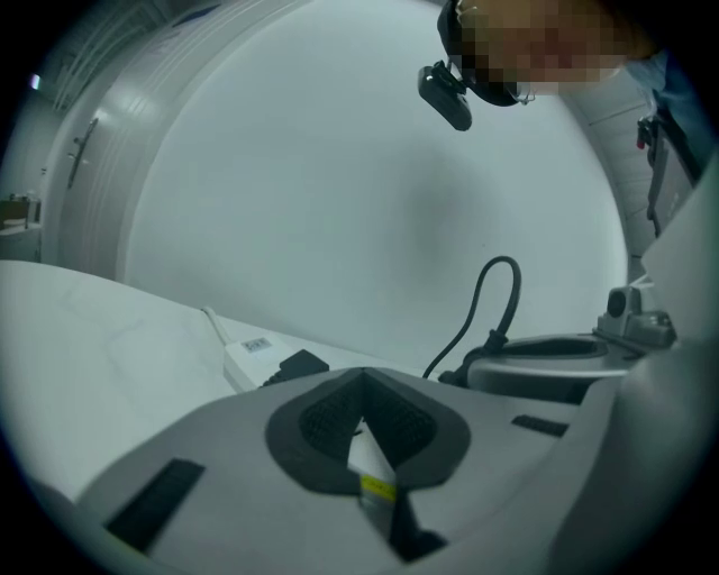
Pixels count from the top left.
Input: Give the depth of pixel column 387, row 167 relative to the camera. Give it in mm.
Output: 354 millimetres.
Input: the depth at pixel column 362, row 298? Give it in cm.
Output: 43 centimetres.
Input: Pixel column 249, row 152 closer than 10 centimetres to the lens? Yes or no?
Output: No.
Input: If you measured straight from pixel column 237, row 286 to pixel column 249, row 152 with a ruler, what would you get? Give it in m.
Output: 0.37 metres.
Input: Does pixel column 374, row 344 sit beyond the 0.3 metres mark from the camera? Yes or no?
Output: Yes.
